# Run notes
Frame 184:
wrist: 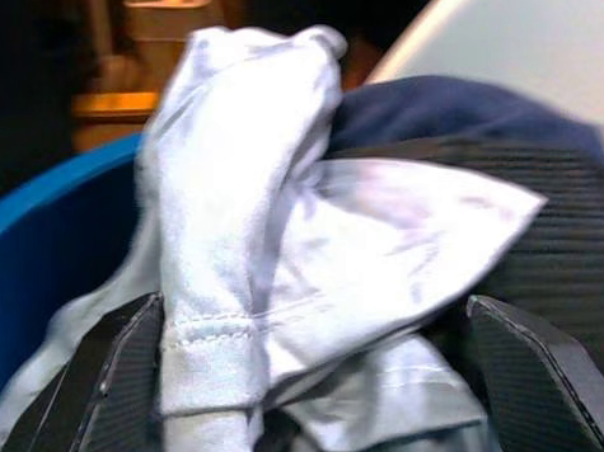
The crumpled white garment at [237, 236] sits 116 millimeters from the camera.
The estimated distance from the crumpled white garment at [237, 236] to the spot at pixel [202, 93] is 41 millimeters.
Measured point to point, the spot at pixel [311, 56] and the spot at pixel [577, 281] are 107 millimeters apart.
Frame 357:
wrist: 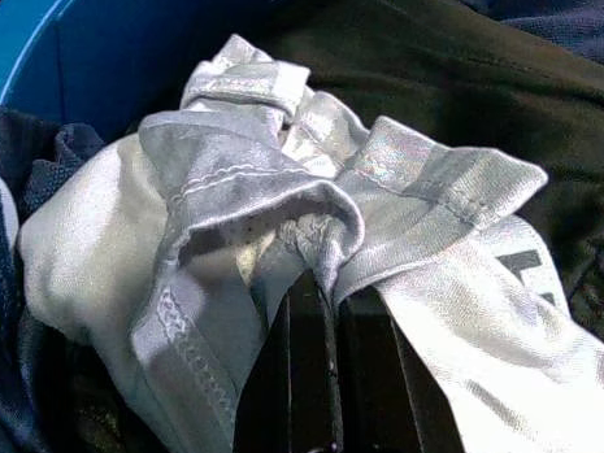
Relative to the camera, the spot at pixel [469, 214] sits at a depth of 108 millimeters.
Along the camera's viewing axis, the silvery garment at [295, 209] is 112 millimeters out.
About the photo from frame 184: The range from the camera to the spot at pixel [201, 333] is 103 millimeters.
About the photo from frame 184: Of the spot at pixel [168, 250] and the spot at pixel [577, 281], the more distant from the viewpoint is the spot at pixel [577, 281].
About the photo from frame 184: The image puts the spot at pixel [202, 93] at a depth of 131 millimeters.
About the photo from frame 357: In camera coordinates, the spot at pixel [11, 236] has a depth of 133 millimeters.
